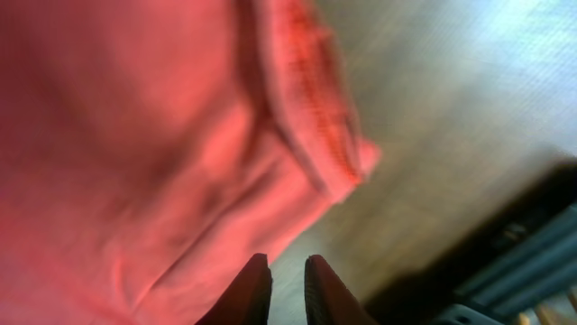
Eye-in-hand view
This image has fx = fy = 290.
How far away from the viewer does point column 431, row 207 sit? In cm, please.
About 17 centimeters.
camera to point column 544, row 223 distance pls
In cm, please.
It's about 16 centimeters away.
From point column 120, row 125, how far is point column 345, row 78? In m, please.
My estimate is 0.12 meters.
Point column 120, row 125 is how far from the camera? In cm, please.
I'd estimate 15 centimeters.
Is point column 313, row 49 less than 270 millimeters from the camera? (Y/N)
Y
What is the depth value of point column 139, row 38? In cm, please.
13 centimeters.
